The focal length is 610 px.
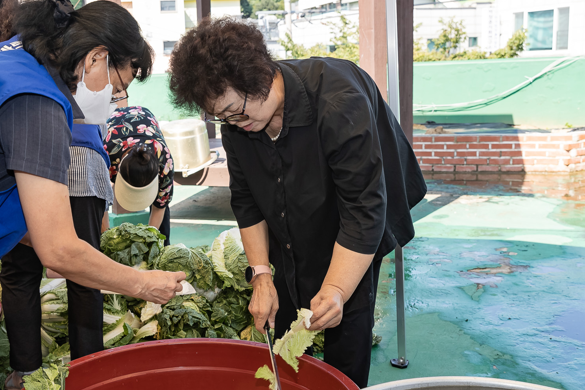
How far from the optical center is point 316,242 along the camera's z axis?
94.3 inches

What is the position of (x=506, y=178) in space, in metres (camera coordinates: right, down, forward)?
(3.03, -0.24, 9.19)

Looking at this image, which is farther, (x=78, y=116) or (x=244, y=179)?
(x=244, y=179)

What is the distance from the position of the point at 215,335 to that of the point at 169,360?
3.36ft

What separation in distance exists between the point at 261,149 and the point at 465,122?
413 inches

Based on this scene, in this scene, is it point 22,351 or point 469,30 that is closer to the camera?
point 22,351

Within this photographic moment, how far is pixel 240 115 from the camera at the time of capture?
6.62 ft

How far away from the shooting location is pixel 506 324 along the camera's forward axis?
4248mm

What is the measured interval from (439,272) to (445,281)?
0.76 feet

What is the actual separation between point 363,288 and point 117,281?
104cm

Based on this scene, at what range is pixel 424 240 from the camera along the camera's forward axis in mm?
6214

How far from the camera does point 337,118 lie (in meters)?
2.03

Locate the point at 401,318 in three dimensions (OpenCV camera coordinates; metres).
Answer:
(0.60, 0.69, 3.50)

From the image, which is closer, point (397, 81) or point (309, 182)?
point (309, 182)

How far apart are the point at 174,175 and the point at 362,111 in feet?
14.2

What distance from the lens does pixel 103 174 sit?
276cm

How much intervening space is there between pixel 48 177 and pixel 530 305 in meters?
3.94

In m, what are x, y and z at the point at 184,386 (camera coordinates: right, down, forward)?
(-0.43, 0.76, 2.40)

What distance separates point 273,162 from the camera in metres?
2.26

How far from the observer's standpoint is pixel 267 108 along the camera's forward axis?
2046 millimetres

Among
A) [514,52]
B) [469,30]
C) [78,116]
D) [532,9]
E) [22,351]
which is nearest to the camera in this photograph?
[78,116]

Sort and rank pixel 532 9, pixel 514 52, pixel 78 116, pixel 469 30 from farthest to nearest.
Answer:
pixel 469 30
pixel 532 9
pixel 514 52
pixel 78 116

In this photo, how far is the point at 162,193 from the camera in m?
4.22
